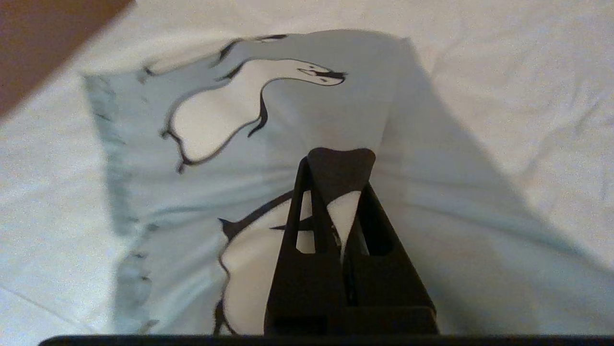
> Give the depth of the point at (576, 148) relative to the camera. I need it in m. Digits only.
0.418
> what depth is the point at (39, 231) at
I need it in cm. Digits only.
40.4
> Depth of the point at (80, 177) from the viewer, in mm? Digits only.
447
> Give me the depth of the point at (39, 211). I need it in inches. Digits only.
16.6
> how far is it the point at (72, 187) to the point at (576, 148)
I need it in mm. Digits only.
704
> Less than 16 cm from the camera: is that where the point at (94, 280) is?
nope
